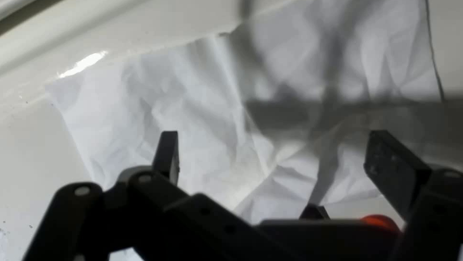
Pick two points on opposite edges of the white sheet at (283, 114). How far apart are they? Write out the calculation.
True size ≈ 21.5 cm
Endpoints: (93, 178), (433, 64)
Size in the image = √((433 - 93)² + (178 - 64)²) = 359 px
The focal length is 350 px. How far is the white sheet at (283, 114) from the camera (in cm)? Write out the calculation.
Distance from the camera = focal length · true size / size in the image = 350 · 21.5 / 359 = 21.0 cm
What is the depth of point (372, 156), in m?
0.157
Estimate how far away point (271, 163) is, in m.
0.219
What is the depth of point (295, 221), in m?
0.099
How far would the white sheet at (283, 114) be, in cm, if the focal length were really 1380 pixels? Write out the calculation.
Distance from the camera = focal length · true size / size in the image = 1380 · 21.5 / 359 = 82.6 cm
